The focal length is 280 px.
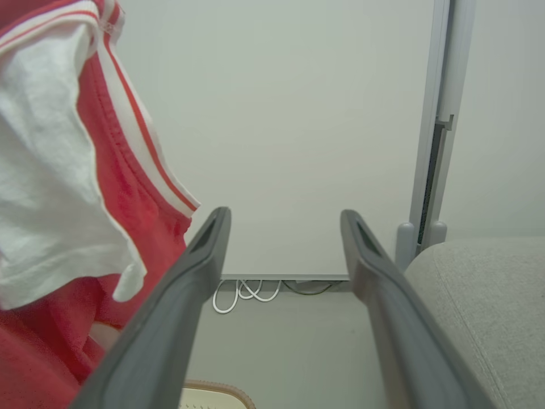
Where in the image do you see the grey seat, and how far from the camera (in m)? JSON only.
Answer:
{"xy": [494, 284], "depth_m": 0.307}

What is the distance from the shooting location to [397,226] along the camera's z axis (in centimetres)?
68.0

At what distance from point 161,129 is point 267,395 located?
0.620 metres

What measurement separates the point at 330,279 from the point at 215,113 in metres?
0.526

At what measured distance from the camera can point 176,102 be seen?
0.625m

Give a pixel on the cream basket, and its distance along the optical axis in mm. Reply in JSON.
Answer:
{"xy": [210, 394], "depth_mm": 434}

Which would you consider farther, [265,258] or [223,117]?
[265,258]

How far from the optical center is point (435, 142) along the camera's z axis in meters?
0.588

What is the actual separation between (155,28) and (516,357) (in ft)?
2.483

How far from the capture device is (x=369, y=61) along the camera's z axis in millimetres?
539

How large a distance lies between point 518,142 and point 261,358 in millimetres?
748

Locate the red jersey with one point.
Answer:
(23, 216)

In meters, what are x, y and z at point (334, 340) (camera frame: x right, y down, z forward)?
(0.149, 0.330, 0.664)

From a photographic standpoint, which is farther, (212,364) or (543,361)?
(212,364)

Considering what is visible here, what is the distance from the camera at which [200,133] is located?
64.6 centimetres

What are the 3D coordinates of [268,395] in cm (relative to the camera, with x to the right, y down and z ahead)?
(-0.9, 38.7, 56.0)

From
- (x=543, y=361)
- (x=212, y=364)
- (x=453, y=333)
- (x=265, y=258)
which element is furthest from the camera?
(x=265, y=258)

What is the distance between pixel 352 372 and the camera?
0.586 meters

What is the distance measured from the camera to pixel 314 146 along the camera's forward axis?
2.049 ft

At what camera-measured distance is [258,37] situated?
0.550 metres
